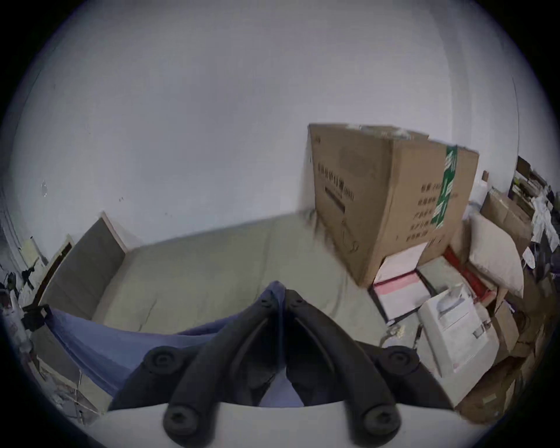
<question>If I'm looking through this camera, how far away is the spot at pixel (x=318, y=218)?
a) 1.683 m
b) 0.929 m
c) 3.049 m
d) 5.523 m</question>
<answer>b</answer>
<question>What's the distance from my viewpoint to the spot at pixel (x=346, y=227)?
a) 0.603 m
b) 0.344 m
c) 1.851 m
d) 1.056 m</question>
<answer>a</answer>
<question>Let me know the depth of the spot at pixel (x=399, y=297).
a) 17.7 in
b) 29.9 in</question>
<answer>a</answer>
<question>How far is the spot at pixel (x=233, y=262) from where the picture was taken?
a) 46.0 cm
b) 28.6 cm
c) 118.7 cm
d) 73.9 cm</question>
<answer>d</answer>
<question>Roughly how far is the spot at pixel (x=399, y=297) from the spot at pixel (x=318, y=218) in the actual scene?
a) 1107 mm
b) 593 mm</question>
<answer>b</answer>
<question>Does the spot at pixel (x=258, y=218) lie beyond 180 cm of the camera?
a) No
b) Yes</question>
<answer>a</answer>
